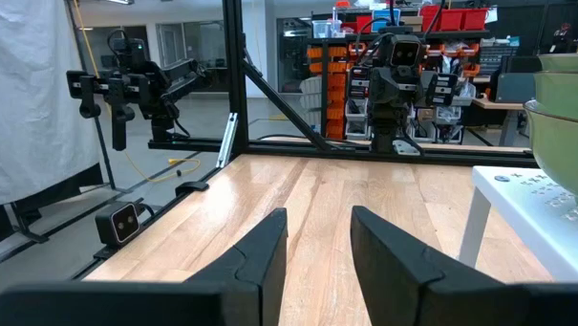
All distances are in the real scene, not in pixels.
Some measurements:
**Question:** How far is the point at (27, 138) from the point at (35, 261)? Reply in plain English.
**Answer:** As the crow flies, the point at (27, 138) to the point at (35, 261) is 3.2 feet.

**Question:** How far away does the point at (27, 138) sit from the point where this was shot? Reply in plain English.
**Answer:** The point at (27, 138) has a depth from the camera of 7.7 feet.

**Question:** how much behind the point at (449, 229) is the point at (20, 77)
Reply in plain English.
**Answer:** Behind the point at (449, 229), at a greater camera distance, sits the point at (20, 77), by 5.9 feet.

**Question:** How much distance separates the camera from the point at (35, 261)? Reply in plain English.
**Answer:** From where the picture was taken, the point at (35, 261) is about 6.6 feet away.

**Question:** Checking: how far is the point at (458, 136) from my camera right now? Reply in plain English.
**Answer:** The point at (458, 136) is at a depth of 8.2 feet.

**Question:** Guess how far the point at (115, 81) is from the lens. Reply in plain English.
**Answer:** The z-distance from the camera to the point at (115, 81) is 2.3 feet.

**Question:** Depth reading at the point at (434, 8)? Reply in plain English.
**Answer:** The point at (434, 8) has a depth from the camera of 7.5 feet.

